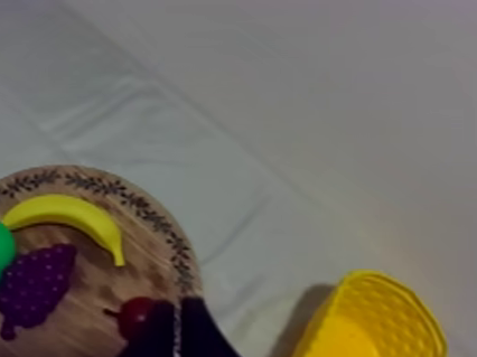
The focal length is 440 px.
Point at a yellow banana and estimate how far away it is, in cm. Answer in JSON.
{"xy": [50, 208], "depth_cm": 46.6}
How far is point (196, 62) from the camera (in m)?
0.621
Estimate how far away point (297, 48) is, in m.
0.528
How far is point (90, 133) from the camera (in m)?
0.569
